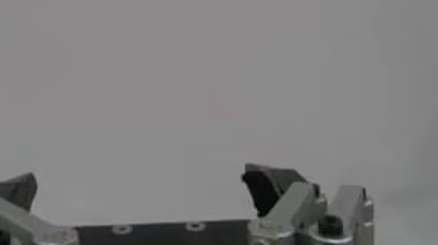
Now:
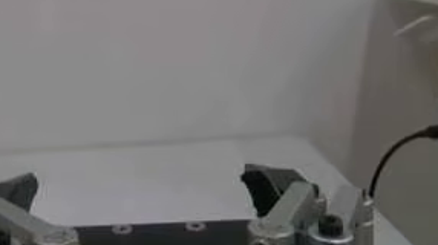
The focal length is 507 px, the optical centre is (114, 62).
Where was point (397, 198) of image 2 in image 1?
out of view
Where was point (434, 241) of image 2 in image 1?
out of view
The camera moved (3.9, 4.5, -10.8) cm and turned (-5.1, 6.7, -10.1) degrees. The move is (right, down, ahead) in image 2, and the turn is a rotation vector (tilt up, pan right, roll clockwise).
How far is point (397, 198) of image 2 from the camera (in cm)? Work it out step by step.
Same point in image 1: out of view, so can't triangulate
Depth: about 79.9 cm
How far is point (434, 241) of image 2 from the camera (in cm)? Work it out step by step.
Same point in image 1: out of view, so can't triangulate
Depth: about 80.0 cm
